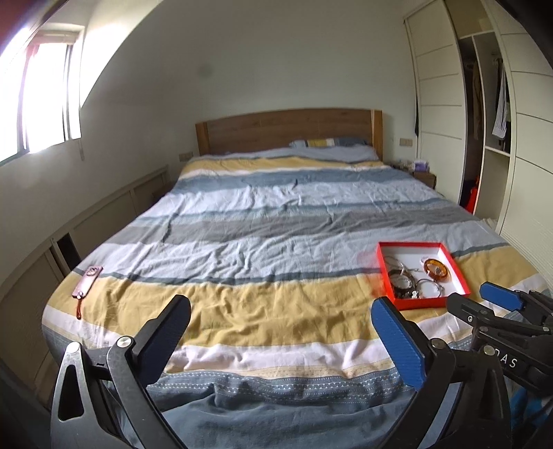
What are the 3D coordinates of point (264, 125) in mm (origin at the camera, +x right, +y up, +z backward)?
(-158, 1045, -1827)

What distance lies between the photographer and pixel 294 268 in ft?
1.698

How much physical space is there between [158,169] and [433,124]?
2857 millimetres

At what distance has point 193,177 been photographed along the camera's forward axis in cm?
145.5

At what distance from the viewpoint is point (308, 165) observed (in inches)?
60.61

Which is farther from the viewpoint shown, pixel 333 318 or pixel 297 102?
pixel 297 102

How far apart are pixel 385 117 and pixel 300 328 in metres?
2.244

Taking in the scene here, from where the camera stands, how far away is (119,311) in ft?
1.295

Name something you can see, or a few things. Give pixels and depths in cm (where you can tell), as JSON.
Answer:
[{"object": "plain wooden headboard", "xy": [290, 130], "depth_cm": 183.8}, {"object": "bed", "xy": [263, 242], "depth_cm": 63.2}, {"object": "slim brown leather-like case", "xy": [86, 280]}]

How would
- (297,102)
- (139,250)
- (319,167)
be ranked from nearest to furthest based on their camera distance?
(139,250) < (319,167) < (297,102)

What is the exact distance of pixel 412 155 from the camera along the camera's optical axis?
193.8 cm

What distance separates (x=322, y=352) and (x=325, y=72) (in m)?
2.225

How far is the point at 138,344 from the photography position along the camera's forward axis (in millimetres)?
61

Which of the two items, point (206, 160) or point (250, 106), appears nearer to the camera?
point (206, 160)

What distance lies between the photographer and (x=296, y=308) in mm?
399

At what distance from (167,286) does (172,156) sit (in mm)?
2043

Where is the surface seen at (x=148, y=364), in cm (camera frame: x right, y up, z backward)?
(-5.1, -5.0, -6.0)

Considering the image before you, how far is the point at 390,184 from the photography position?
1.102 m
